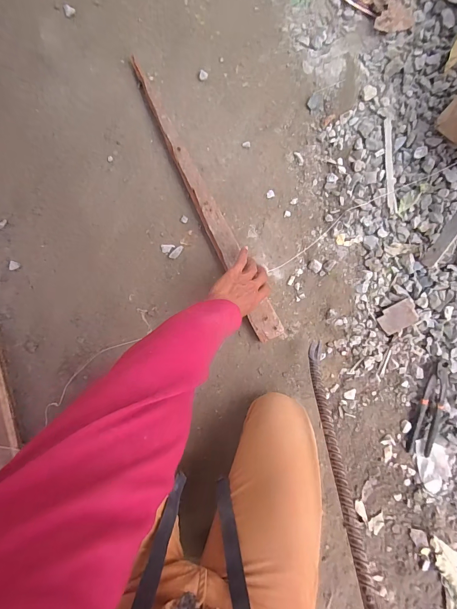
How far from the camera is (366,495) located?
0.73 meters

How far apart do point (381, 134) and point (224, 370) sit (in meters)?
0.60

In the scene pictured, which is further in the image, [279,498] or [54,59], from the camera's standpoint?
[54,59]

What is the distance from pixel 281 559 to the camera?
46.7cm

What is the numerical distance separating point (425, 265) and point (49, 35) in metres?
0.89

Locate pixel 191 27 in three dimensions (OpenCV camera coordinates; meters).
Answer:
(-0.075, -0.564, 0.655)

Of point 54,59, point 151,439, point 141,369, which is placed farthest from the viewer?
point 54,59

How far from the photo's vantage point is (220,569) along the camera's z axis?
468mm

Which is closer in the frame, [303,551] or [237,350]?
[303,551]

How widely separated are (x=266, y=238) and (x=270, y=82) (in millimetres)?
323

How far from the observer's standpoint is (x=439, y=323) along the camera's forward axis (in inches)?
26.60

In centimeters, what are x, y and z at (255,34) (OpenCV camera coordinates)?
(5.7, -55.9, 66.6)

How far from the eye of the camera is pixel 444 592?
2.430 ft

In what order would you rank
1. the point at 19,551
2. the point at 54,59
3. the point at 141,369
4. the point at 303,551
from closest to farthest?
the point at 19,551 < the point at 141,369 < the point at 303,551 < the point at 54,59

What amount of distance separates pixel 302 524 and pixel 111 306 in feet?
1.71

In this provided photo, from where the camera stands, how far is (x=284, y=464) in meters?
0.55

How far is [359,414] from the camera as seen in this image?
2.365ft

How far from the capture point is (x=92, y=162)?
653mm

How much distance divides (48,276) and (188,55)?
0.54 metres

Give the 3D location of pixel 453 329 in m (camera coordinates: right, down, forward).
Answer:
(0.469, 0.051, 0.671)

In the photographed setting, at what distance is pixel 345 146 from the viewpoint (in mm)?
678

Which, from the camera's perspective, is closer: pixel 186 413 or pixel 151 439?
pixel 151 439

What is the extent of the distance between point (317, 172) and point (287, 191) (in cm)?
7.6
